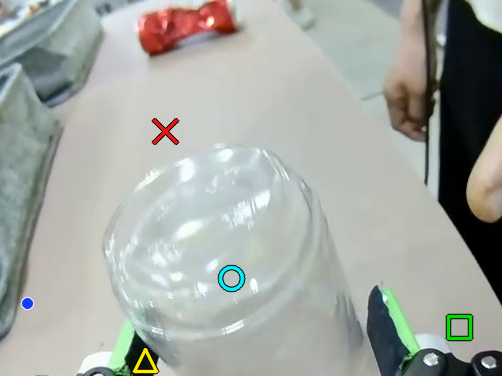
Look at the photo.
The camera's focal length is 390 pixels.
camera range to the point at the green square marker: 15.4 centimeters
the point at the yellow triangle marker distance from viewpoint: 11.7 centimeters
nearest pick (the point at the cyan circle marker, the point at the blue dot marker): the point at the cyan circle marker
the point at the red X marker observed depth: 33.2 centimeters
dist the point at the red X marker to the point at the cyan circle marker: 26.0 centimeters
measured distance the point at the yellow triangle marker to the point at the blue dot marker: 16.7 centimeters
